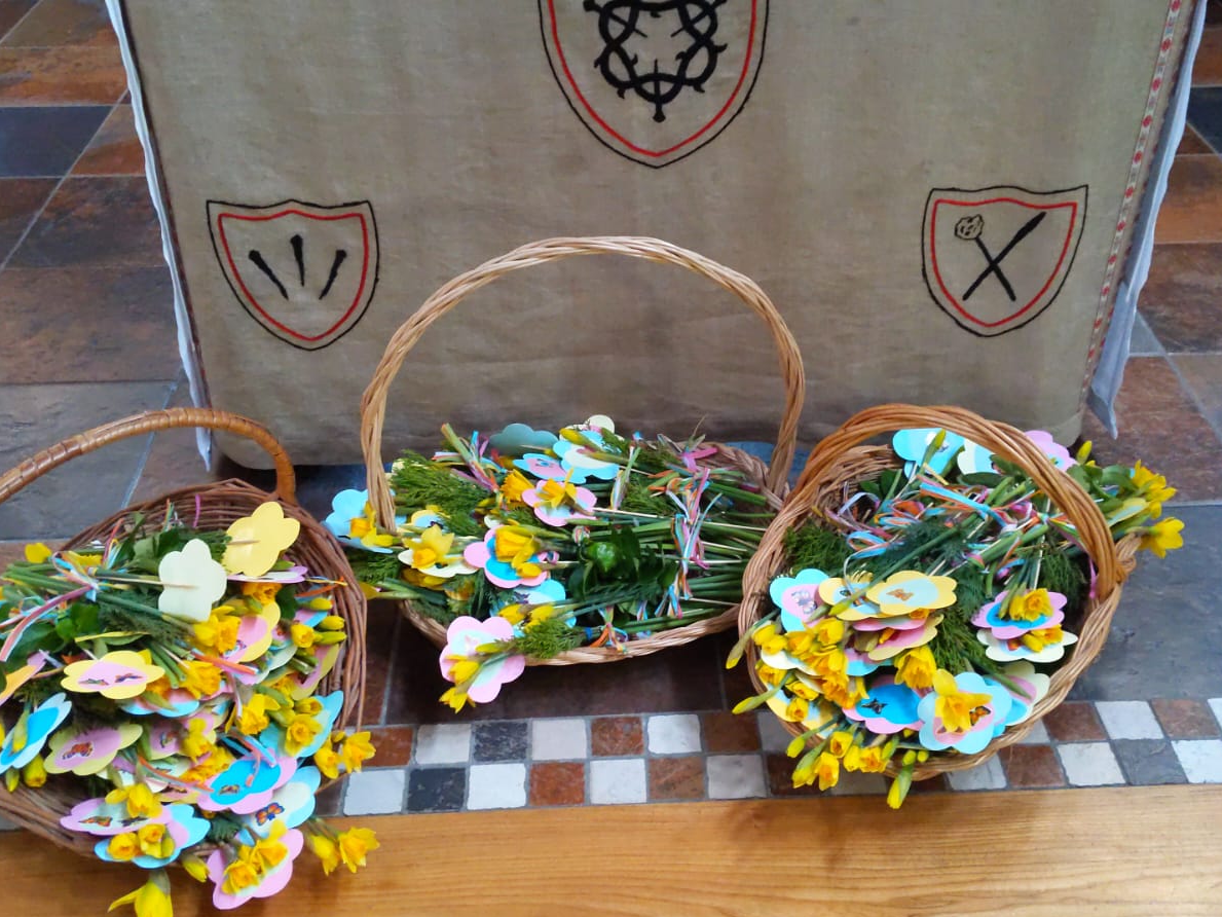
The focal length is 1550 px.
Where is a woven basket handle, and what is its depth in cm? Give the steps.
Location: (550, 254)
Edge pixels: (376, 369), (780, 316)
Apparent size = sqrt((780 - 376)**2 + (369 - 316)**2) = 407 px
True size ~ 38.0 cm
Depth = focal length * true size / apparent size = 1550 * 38.0 / 407 = 144.7 cm
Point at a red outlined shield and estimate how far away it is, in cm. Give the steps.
Location: (299, 265)
Edge pixels: (210, 225), (371, 296)
Apparent size = sqrt((371 - 210)**2 + (296 - 225)**2) = 176 px
True size ~ 18.4 cm
Depth = focal length * true size / apparent size = 1550 * 18.4 / 176 = 162.0 cm
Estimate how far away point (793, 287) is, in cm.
166.5
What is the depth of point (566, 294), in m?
1.667
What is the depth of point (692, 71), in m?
1.513
